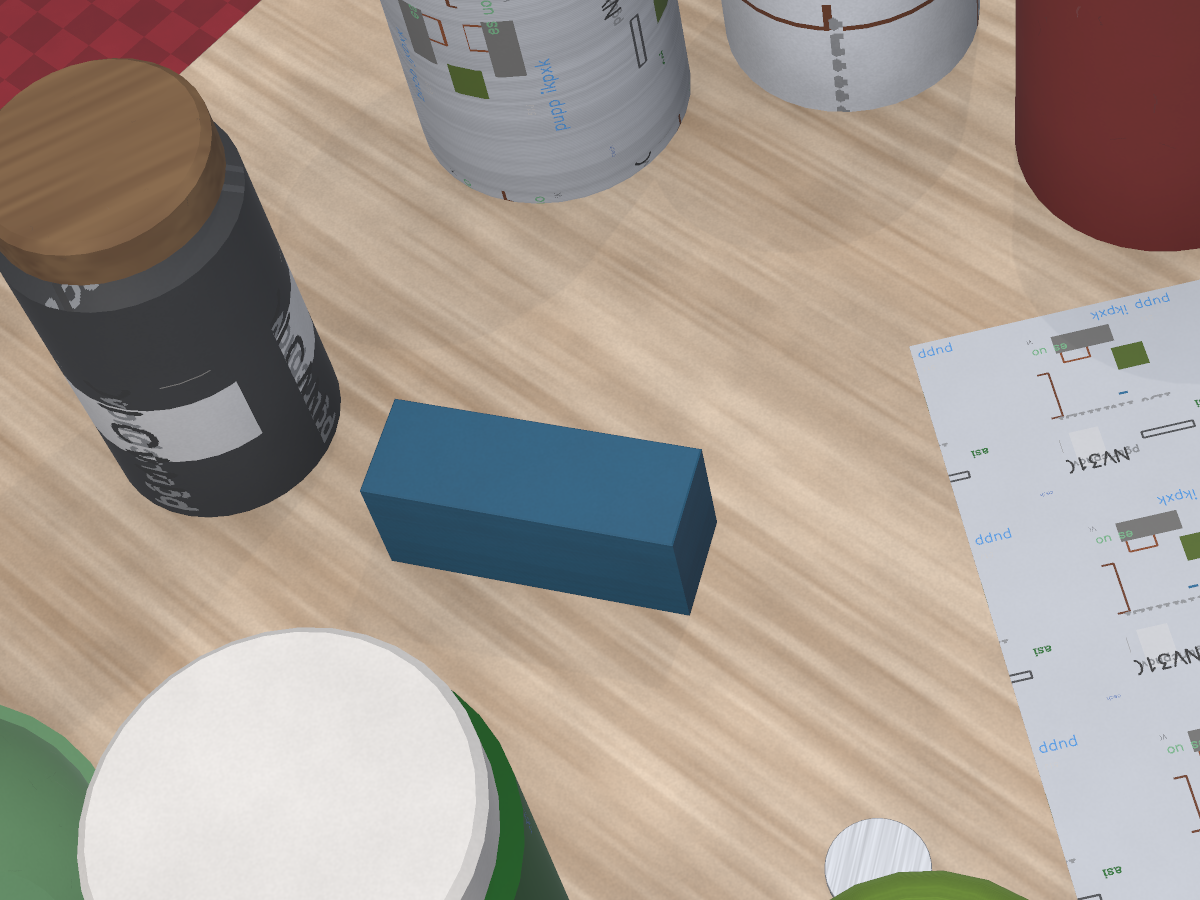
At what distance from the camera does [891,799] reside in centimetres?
53.2

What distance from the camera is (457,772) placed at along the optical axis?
0.423m

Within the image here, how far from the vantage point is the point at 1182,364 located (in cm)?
58.1

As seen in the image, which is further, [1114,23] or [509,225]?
[509,225]

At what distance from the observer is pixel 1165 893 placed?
511mm

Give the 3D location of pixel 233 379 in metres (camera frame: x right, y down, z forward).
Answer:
(-0.086, -0.017, 0.551)

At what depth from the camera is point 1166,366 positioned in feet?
1.909

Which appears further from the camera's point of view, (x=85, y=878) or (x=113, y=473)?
(x=113, y=473)

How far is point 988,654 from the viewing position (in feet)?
1.798

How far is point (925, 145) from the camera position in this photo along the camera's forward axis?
0.630 metres

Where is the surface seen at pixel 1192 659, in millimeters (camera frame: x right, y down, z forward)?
(137, 48, 539)

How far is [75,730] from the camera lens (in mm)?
573

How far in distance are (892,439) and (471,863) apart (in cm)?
20.8

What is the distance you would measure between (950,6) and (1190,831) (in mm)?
226

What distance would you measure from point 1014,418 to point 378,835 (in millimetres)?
229

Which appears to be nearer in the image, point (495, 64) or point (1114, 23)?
point (1114, 23)

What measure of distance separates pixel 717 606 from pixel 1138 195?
0.148m
